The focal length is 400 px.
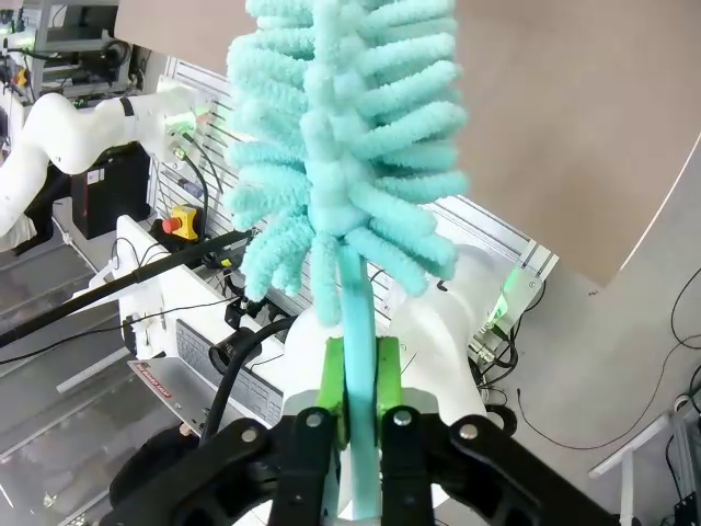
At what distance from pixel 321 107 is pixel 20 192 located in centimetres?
90.1

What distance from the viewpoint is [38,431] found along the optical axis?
201.6 cm

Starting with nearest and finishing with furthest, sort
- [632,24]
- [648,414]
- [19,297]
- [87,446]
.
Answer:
1. [632,24]
2. [648,414]
3. [87,446]
4. [19,297]

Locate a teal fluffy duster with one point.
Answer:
(351, 141)

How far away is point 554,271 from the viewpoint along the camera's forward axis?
130.0cm

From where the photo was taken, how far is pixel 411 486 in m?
0.078

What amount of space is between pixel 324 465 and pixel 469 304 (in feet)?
1.592

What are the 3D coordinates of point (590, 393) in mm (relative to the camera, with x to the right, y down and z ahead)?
(999, 514, 1357)

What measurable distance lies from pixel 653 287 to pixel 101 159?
2.736 m

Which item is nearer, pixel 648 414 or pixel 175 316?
pixel 175 316

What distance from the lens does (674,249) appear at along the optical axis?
1025 mm

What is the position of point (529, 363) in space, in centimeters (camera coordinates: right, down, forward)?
(74.2, 38.5, 147.3)

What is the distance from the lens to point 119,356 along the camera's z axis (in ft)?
9.105

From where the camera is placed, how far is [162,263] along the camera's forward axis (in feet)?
1.997

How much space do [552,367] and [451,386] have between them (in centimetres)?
127.9

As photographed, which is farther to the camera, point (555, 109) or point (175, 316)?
point (175, 316)

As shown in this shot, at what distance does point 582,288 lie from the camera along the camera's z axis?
1.260m

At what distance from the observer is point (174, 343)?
1.119 metres
